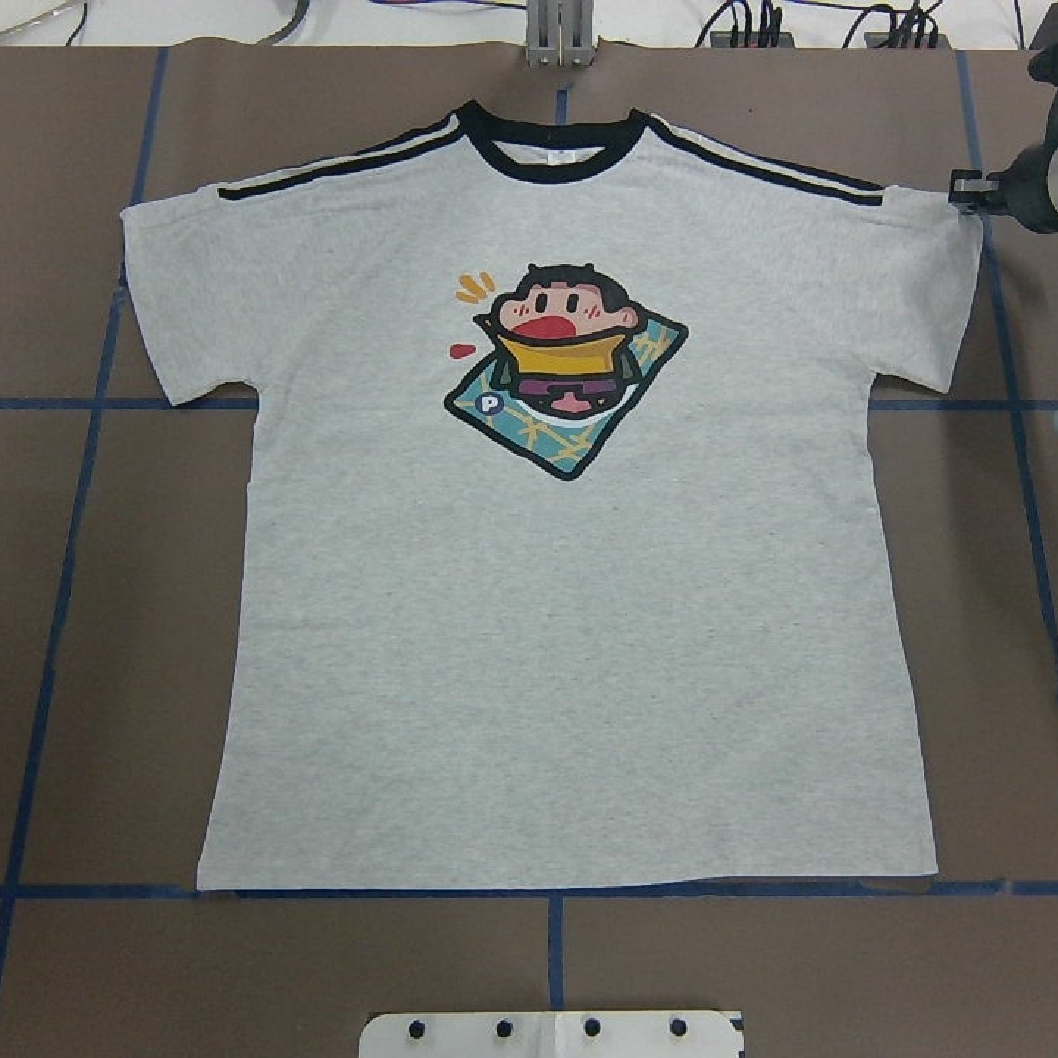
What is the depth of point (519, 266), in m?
0.94
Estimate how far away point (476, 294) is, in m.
0.93
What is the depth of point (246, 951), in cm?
73.7
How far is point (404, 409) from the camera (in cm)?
88.9
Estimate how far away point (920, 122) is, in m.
1.02
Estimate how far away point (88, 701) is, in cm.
79.8
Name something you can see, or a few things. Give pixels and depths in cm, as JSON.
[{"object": "grey cartoon print t-shirt", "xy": [565, 556], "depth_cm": 84.5}, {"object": "aluminium frame post", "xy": [557, 33], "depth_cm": 99.7}]
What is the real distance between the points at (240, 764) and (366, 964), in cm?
17.6
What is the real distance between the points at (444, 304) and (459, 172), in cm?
14.6
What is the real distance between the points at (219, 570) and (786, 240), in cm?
58.7
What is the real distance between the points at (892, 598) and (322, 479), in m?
0.48
